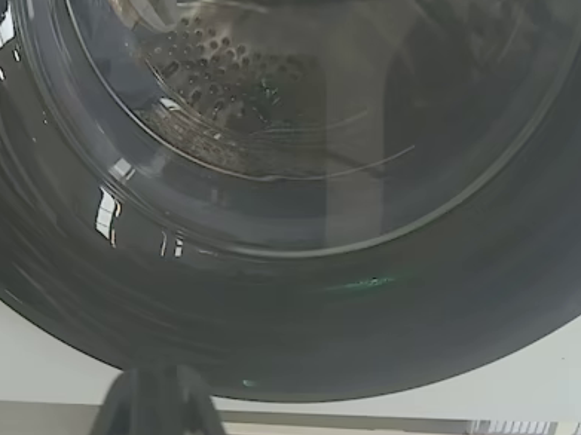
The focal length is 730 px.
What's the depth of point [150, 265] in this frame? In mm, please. Roughly 429 mm
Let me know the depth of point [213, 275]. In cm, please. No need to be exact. Roughly 43 cm
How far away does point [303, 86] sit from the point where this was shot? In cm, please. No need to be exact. Roughly 44 cm
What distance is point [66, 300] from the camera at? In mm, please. Roughly 421 mm
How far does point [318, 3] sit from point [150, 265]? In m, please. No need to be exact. Roughly 0.18 m
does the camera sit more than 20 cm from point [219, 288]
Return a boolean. True
